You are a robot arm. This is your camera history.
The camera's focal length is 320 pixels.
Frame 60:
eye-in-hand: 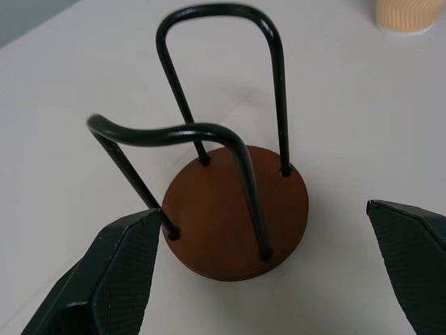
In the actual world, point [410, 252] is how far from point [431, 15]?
About 0.293 metres.
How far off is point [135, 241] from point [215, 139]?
About 0.041 metres.
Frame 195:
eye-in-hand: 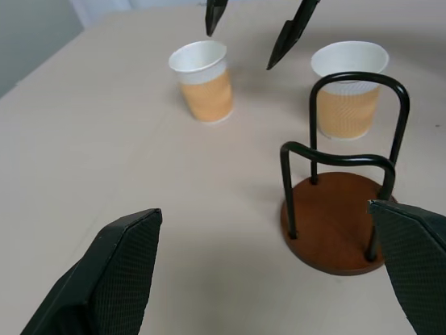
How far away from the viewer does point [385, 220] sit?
About 0.093 metres.
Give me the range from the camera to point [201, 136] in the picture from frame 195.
About 0.390 metres.
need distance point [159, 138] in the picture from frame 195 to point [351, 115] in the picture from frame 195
About 0.226 metres.
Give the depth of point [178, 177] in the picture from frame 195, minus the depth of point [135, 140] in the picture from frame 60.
0.250 metres.
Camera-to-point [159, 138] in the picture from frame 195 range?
About 0.404 metres.
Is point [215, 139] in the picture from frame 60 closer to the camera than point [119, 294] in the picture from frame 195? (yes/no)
No.
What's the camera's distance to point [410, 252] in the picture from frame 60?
About 0.079 metres.
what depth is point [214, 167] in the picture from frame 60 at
About 0.227 metres.
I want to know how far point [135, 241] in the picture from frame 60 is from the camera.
About 0.080 metres.
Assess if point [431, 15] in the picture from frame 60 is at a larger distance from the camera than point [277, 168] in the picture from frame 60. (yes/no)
Yes.
